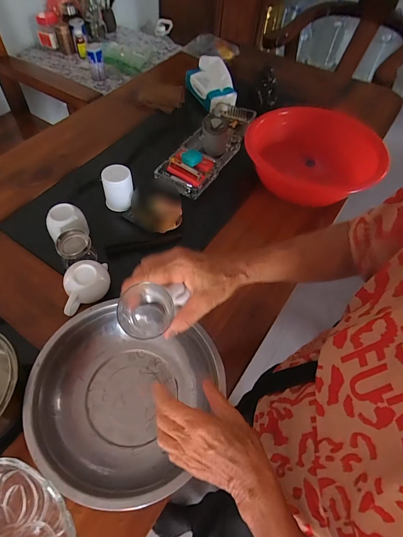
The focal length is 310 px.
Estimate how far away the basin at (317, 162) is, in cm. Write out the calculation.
Opposite edges: (246, 152), (389, 152)
Actual span ~ 33.5 cm
Span in pixels = 389 - 246 = 143 px
Distance = focal length * actual span / span in pixels = 310 * 33.5 / 143 = 72.6 cm
